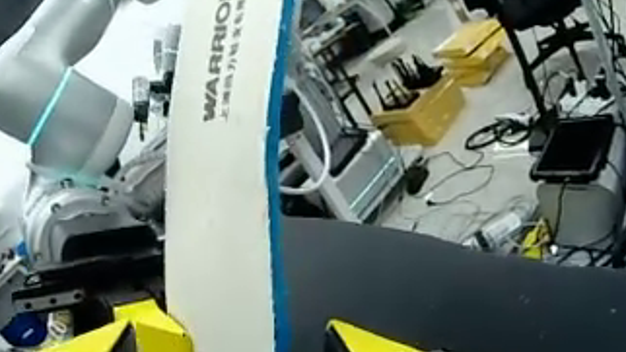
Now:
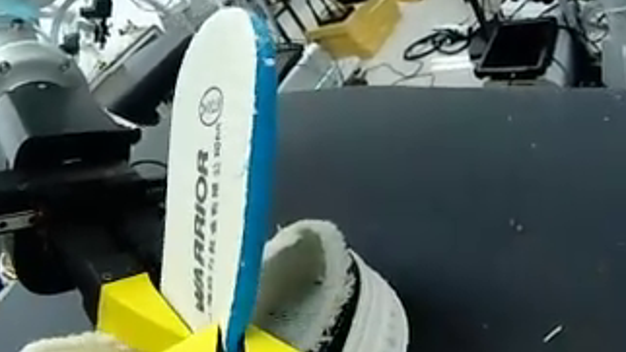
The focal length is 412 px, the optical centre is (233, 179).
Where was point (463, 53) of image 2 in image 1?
[523, 144]
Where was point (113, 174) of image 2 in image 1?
moved
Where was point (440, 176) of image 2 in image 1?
[448, 350]
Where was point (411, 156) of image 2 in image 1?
[428, 323]
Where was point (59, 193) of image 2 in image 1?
moved
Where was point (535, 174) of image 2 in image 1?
out of view
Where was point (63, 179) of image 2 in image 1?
moved
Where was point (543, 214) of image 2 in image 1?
out of view
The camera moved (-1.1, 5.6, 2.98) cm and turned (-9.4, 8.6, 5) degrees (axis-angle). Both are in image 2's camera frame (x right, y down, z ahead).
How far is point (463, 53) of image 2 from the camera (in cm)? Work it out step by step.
In image 1: (523, 144)
Lens distortion: too large to triangulate
Depth by eye ~ 154.7 cm
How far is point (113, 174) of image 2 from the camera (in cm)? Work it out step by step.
In image 1: it moved, so can't triangulate
Depth by eye ~ 18.9 cm
